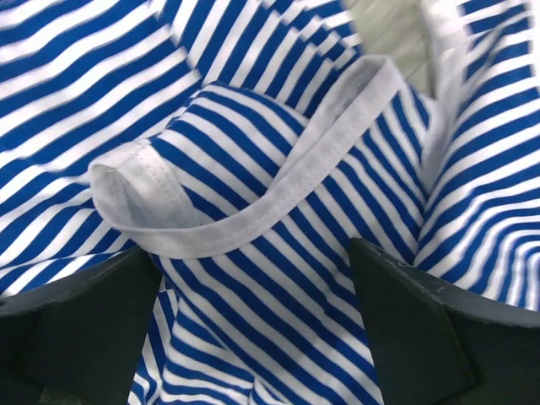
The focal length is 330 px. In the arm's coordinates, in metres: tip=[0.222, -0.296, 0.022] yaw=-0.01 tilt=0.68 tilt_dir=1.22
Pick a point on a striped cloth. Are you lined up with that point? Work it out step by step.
Striped cloth: at (478, 244)
Where the gripper would land, going straight down: (255, 243)
Offset right in the picture ≈ 0.085 m
Offset up in the picture ≈ 0.006 m
Picture right, in the arm's axes = (cos(yaw), sin(yaw)) = (cos(-0.01), sin(-0.01)) = (1.000, -0.010)
Picture up, in the arm's axes = (-sin(yaw), cos(yaw)) = (0.010, 1.000)
Move = offset right * picture right + offset up * picture up = 0.085 * (1.000, -0.010) + 0.006 * (0.010, 1.000) = (0.085, 0.005) m
Target = tip + move = (0.222, -0.296) + (0.085, 0.005) = (0.307, -0.291) m
Length of the move = sqrt(0.085^2 + 0.005^2) = 0.085 m
Lined up (within 0.02 m)? 0.085 >= 0.02, so no
